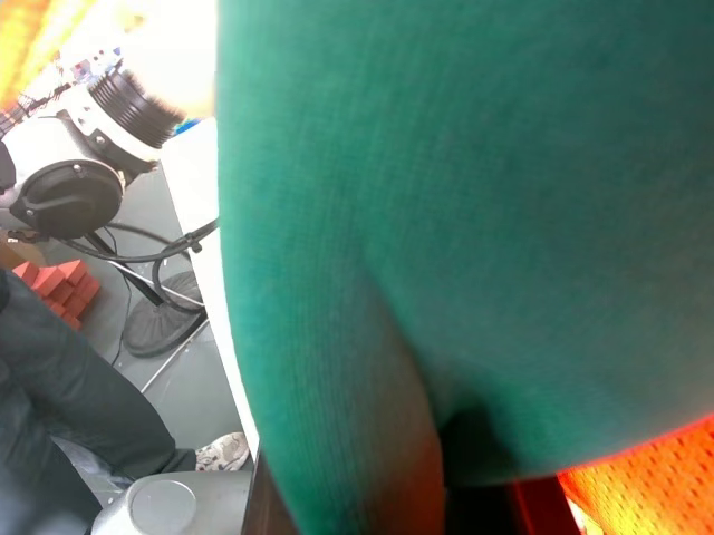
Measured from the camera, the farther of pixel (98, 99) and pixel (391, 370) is pixel (98, 99).
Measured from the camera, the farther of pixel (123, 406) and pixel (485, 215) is pixel (123, 406).
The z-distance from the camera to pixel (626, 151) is 50 millimetres.
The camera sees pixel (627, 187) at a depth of 51 millimetres.
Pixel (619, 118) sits 50 millimetres from the camera.
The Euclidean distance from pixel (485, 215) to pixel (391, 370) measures 22 millimetres.
